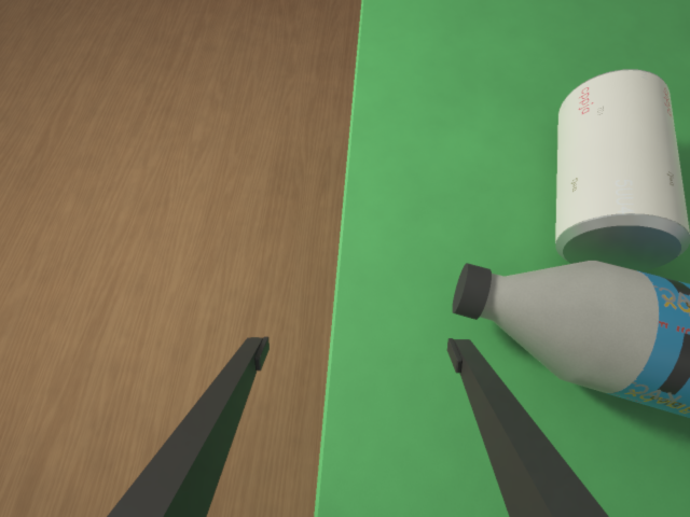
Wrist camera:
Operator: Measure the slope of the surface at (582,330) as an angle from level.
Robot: 41°
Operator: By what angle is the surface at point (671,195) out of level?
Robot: 19°
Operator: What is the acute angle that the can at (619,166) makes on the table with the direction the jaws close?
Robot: 77°
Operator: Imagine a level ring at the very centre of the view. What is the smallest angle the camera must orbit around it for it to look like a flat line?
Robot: 64°
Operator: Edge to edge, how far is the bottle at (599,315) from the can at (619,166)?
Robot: 1.6 centimeters
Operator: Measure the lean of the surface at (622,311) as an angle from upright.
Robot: 82°
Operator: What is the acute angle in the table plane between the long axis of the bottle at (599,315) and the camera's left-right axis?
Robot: 17°
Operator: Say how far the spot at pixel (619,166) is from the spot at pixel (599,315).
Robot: 9.6 centimeters
